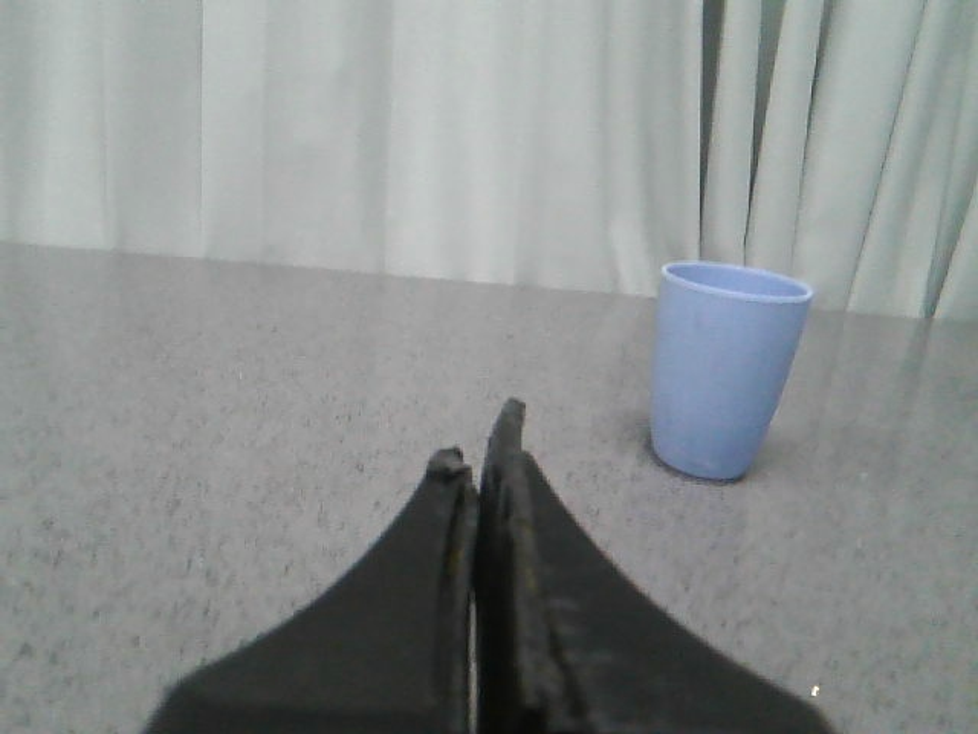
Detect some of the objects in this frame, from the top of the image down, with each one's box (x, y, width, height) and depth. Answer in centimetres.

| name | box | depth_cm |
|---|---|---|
| white curtain | [0, 0, 978, 318] | 76.5 |
| blue cup | [651, 261, 162, 219] | 37.6 |

